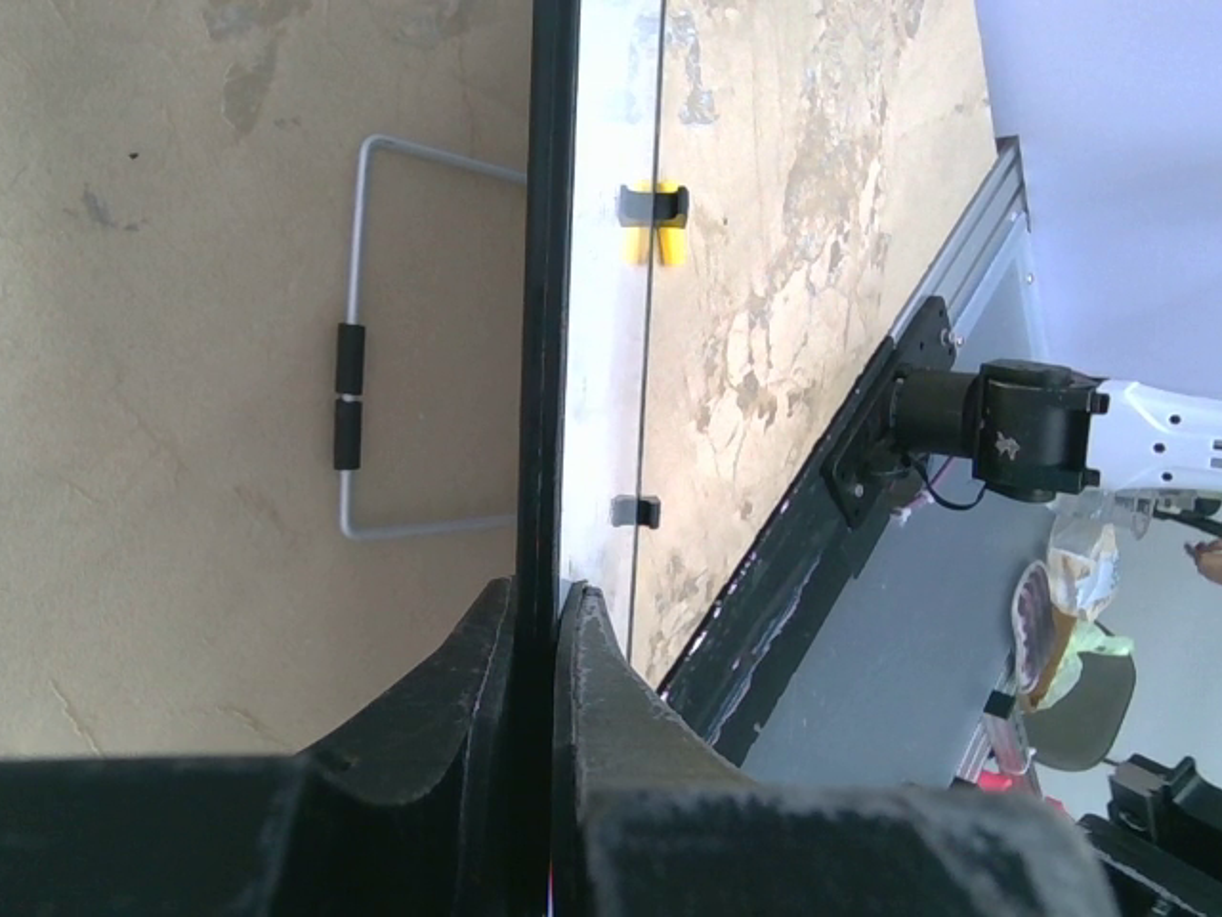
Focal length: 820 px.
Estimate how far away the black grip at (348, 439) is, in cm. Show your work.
Actual size ~ 2.7 cm
Edges: (348, 400), (348, 469)
Size in the image = 469 - 400 = 69 px
Distance from the camera = focal length * actual size / size in the image = 820 * 2.7 / 69 = 32.1 cm
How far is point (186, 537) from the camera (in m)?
0.281
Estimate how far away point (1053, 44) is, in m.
0.657
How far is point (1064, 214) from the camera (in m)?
0.754
